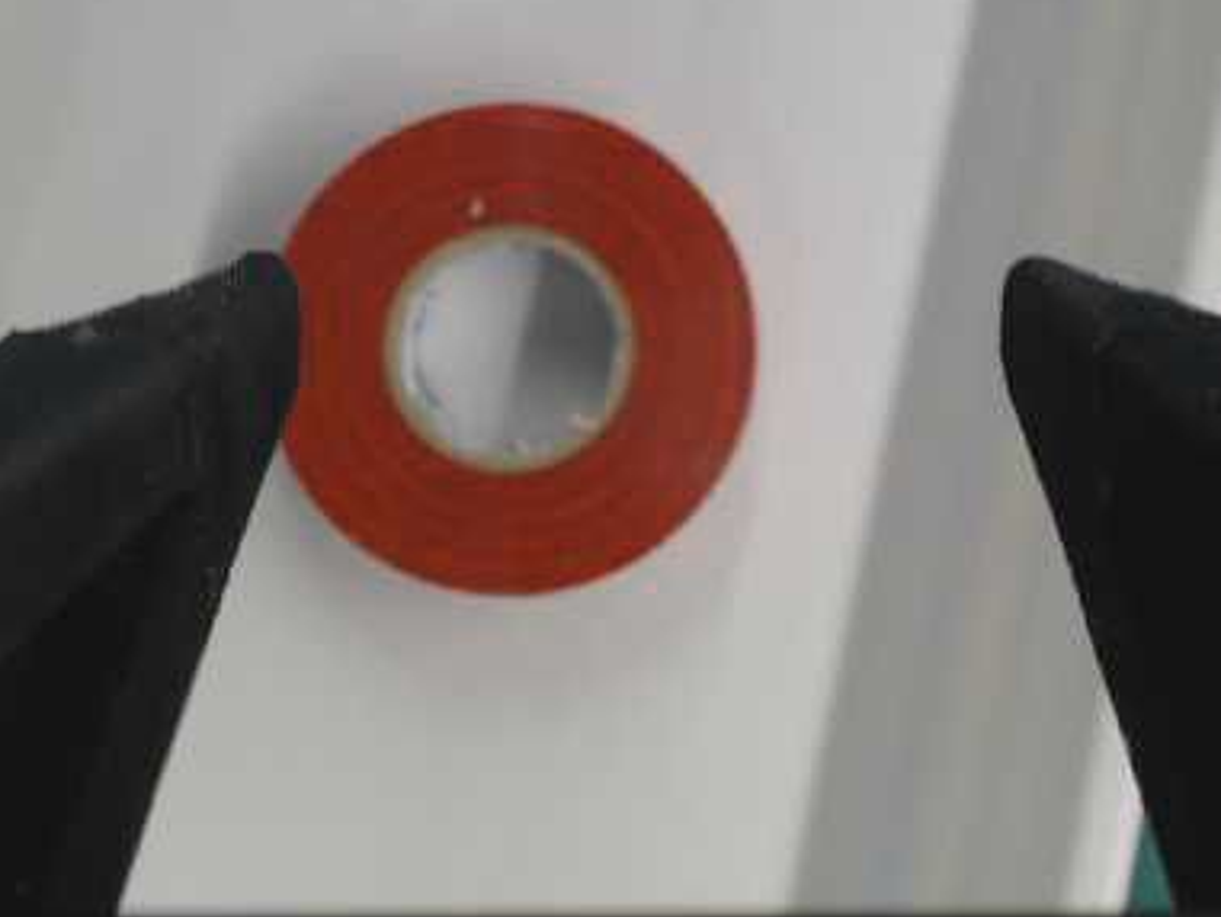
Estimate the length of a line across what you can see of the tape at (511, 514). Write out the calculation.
Actual size: about 7.2 cm
Edge pixels: (519, 107), (519, 591)
Size in pixels = 591 - 107 = 484 px
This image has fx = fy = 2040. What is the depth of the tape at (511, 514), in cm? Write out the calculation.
Distance from the camera = focal length * actual size / size in pixels = 2040 * 7.2 / 484 = 30.3 cm
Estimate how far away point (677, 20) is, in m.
0.327
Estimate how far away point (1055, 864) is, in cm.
28.2
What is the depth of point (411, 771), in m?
0.321
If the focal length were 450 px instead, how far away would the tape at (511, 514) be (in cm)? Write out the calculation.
Distance from the camera = focal length * actual size / size in pixels = 450 * 7.2 / 484 = 6.7 cm
